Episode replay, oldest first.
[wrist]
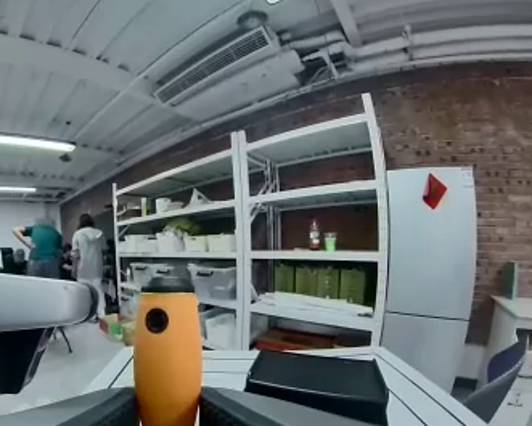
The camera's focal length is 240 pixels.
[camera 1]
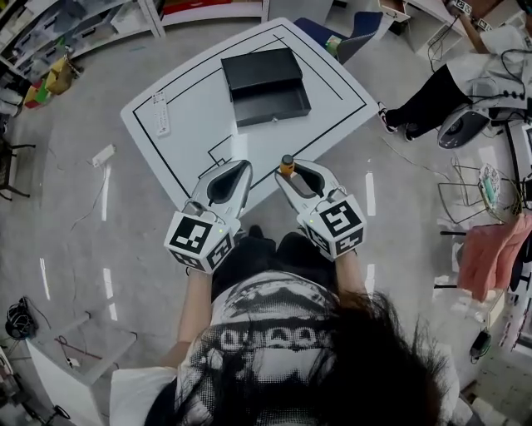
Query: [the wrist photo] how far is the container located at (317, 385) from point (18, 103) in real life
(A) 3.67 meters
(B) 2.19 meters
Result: A
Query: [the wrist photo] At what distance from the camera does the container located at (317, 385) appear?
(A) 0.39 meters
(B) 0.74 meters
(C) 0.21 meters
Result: A
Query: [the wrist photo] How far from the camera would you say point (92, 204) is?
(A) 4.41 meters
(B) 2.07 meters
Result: A
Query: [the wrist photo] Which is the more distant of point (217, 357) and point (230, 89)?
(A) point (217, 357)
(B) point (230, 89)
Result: B
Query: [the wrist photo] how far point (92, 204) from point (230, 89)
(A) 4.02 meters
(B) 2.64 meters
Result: A
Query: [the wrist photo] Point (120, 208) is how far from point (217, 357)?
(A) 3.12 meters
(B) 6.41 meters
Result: A
